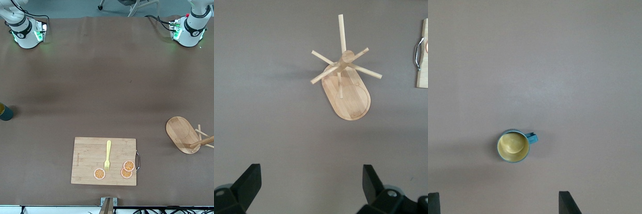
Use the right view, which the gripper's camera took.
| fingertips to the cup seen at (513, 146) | 43.0 centimeters. |
